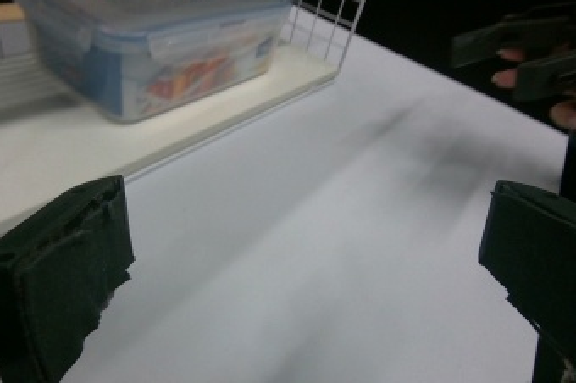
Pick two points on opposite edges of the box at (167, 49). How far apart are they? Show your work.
Physical span ≈ 19.2 cm
Opposite edges: (38, 49), (273, 49)
Span in the image = 273 - 38 = 235 px
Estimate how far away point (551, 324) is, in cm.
7.1
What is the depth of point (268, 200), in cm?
25.5
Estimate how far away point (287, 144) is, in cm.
31.2
